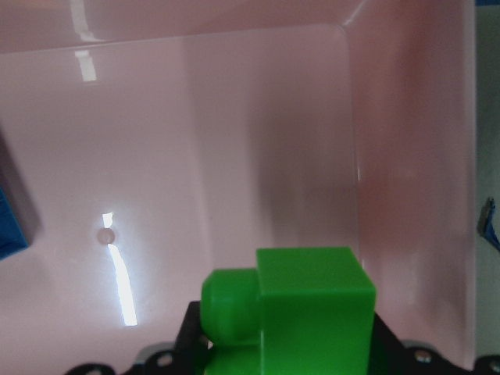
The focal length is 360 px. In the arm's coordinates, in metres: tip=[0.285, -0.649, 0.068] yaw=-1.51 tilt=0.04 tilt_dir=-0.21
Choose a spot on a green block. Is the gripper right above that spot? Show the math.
Green block: at (299, 310)
Going straight down, the gripper lands at: (278, 318)
Gap right in the image ≈ 0.004 m
Gap up in the image ≈ 0.020 m
Image right, in the arm's axes = (cos(yaw), sin(yaw)) = (cos(-1.51), sin(-1.51)) = (0.061, -0.998)
Image up, in the arm's axes = (-sin(yaw), cos(yaw)) = (0.998, 0.061)
Move = gap right × image right + gap up × image up = 0.004 × (0.061, -0.998) + 0.020 × (0.998, 0.061) = (0.020, -0.003) m
New position = tip + move = (0.285, -0.649) + (0.020, -0.003) = (0.305, -0.652) m
Length of the move = √(0.020² + (-0.003)²) = 0.02022 m
Lined up (within 0.02 m)? 0.02022 ≥ 0.02, so no
